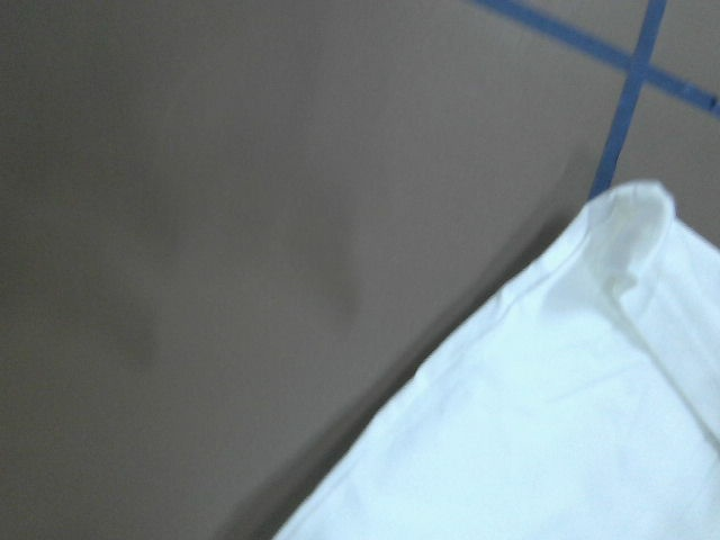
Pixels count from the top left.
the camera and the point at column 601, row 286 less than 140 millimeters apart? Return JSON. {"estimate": false}
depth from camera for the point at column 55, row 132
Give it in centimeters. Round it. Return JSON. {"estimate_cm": 19}
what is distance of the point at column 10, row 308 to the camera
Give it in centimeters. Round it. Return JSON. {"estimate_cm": 19}
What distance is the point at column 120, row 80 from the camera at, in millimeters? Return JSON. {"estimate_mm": 194}
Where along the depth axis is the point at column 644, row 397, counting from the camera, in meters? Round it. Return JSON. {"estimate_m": 0.26}
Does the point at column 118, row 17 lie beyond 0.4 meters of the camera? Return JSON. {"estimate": false}
